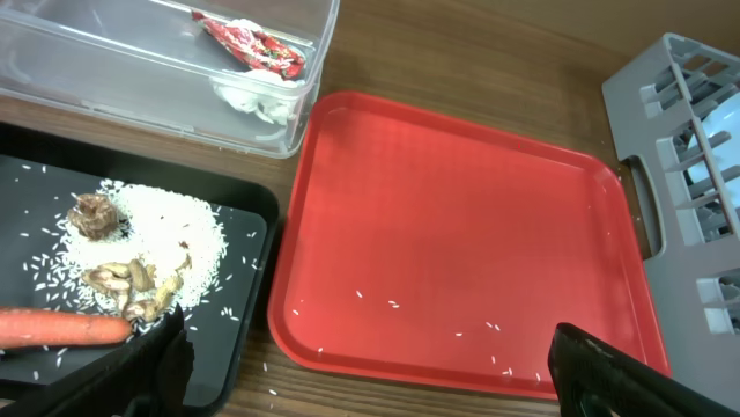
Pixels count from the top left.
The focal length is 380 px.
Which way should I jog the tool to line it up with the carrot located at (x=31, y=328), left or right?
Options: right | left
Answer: left
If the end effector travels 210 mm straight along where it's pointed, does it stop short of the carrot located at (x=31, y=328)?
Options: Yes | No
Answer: No
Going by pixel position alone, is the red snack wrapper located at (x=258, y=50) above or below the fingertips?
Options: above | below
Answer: above
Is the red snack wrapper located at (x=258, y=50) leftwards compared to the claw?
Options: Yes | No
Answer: Yes
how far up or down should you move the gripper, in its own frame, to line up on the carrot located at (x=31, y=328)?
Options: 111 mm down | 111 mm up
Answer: 111 mm down
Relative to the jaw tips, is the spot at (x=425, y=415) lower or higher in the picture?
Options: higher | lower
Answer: lower
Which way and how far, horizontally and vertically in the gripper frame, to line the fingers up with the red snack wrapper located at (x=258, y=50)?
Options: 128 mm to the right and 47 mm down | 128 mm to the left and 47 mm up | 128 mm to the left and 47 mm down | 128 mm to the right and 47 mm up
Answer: 128 mm to the left and 47 mm up
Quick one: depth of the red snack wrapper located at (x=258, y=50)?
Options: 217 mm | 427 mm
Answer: 427 mm
